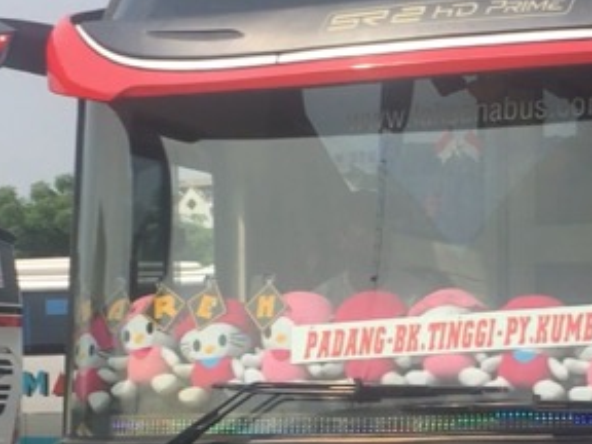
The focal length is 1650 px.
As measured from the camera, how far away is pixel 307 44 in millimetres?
4388

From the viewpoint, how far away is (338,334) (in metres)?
4.25

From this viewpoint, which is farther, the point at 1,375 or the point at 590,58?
the point at 1,375

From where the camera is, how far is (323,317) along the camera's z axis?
14.1 ft

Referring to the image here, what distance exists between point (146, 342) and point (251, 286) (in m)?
0.33

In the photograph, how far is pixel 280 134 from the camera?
14.8 ft

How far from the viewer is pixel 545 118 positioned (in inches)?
167

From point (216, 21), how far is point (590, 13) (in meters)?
1.05

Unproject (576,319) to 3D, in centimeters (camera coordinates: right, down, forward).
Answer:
(69, 24, 404)

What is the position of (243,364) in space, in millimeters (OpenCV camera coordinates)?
(-137, 376, 4365)

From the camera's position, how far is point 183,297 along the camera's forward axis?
4567 mm

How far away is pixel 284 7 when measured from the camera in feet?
15.1

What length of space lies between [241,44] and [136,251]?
2.17 ft

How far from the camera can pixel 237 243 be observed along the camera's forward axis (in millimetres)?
4529

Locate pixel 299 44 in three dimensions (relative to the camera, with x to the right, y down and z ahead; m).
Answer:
(0.01, -0.47, 4.40)

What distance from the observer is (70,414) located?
4675 millimetres

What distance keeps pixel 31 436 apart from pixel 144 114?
640 inches

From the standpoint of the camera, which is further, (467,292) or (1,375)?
(1,375)

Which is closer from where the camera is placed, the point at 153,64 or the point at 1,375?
the point at 153,64

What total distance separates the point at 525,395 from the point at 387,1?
46.0 inches

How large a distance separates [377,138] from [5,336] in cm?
1201
